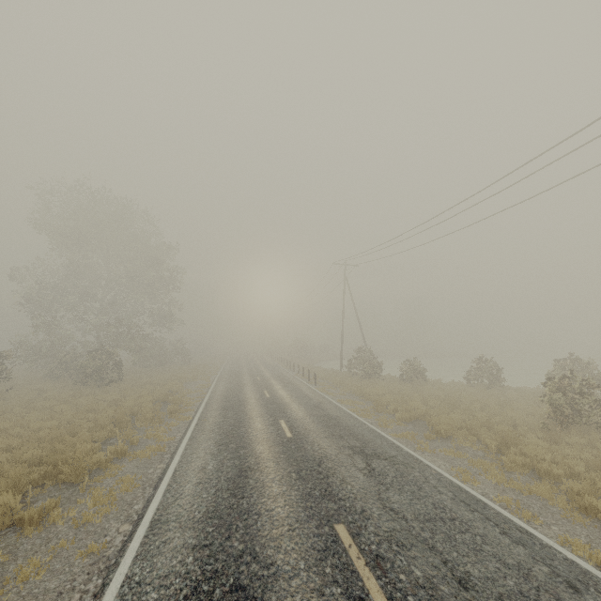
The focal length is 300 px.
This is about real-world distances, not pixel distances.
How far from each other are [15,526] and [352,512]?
22.3ft

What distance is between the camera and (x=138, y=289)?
30188mm

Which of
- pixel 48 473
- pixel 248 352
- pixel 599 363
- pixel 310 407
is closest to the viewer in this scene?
pixel 48 473

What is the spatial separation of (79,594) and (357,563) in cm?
416

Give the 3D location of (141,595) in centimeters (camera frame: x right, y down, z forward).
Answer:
(-223, 414, 421)

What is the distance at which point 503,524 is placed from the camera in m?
5.87

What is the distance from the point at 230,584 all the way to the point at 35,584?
3106mm

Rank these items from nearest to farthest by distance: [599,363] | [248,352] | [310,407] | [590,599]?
[590,599], [310,407], [599,363], [248,352]

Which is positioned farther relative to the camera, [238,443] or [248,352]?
[248,352]

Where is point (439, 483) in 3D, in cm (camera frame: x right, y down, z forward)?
(346, 457, 752)

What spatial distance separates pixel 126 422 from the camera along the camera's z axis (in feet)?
42.4

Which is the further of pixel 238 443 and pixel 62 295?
pixel 62 295

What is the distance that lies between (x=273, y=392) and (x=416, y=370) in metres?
12.6

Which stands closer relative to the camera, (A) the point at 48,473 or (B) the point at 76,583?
(B) the point at 76,583

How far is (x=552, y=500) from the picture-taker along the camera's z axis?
22.9ft

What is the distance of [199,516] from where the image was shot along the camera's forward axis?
19.9 feet

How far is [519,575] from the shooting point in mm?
4551

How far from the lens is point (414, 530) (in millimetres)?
5547

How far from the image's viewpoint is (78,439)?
32.1 feet

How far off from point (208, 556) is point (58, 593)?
85.0 inches

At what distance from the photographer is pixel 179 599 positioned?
412 cm

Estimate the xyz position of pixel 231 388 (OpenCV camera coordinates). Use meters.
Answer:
(-4.87, 6.20, 21.22)
